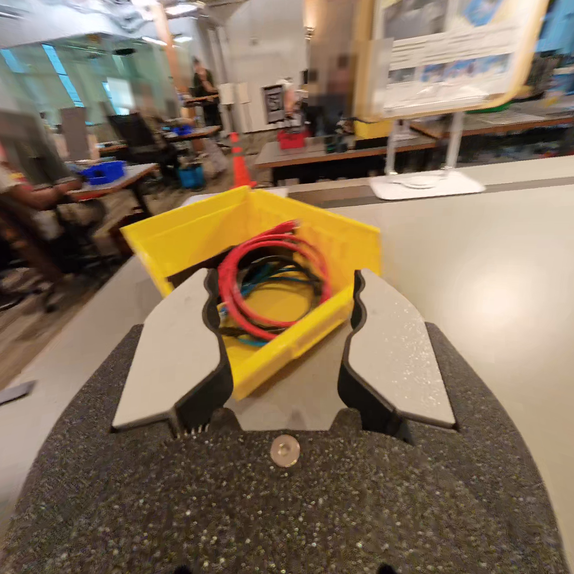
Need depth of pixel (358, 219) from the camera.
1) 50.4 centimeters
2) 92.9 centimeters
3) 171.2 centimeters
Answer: 1
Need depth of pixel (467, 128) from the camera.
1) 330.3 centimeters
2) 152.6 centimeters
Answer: 2
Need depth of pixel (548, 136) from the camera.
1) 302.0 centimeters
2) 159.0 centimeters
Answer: 2
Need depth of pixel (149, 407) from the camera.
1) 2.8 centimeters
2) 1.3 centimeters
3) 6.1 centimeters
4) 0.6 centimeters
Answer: 3
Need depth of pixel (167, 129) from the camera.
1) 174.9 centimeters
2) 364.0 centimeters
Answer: 2
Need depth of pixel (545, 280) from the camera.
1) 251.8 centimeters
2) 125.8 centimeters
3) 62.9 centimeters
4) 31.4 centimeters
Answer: 4
